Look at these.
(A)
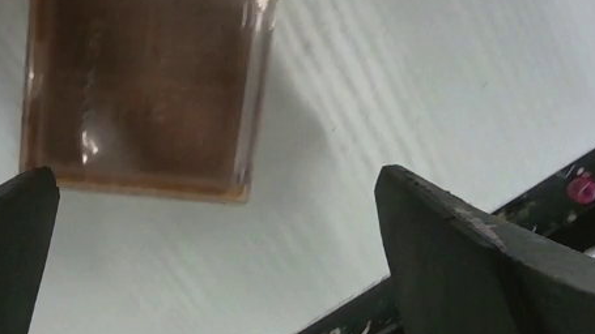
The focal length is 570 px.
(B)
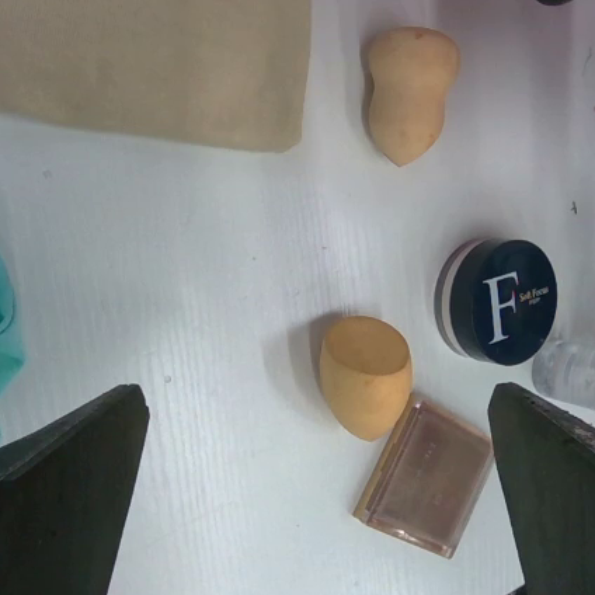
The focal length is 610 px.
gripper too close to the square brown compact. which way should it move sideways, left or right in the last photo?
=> left
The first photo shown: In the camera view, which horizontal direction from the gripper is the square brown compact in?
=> left
